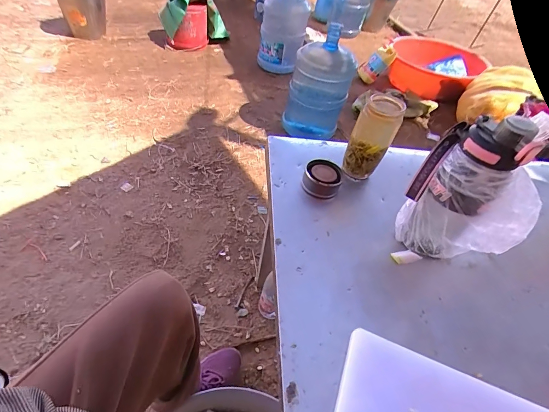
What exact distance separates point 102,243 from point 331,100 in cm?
113.2

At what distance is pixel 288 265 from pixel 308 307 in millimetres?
70

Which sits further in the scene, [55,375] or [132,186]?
[132,186]

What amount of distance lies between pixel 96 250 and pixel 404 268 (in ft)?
2.970

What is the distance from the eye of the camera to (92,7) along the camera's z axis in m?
1.953

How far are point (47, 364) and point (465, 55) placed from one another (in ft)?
9.128

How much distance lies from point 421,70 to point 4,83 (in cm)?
240.3

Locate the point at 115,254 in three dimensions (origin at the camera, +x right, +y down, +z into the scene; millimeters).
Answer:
(-504, 154, 1012)

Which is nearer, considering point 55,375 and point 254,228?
point 55,375

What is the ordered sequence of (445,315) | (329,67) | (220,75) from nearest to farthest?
1. (445,315)
2. (329,67)
3. (220,75)

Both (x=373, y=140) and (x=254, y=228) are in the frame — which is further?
(x=254, y=228)

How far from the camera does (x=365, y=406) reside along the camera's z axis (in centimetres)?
37.8

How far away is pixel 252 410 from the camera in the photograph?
68.7 centimetres

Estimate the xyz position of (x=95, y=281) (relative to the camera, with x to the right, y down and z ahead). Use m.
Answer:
(-0.538, 0.227, 0.952)

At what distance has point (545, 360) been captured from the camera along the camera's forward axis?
0.465 meters

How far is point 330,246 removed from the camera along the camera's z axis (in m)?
0.538

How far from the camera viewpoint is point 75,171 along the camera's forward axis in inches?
49.41

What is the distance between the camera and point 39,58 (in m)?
1.871

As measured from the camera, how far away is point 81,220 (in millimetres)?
1094

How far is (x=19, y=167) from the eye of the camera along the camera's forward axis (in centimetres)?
122.5

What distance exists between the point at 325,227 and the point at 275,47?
5.761 ft

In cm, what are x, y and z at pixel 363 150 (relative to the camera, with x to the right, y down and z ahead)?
(15.9, -10.1, 62.7)

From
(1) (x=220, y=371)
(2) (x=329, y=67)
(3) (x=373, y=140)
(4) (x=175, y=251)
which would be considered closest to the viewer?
(3) (x=373, y=140)
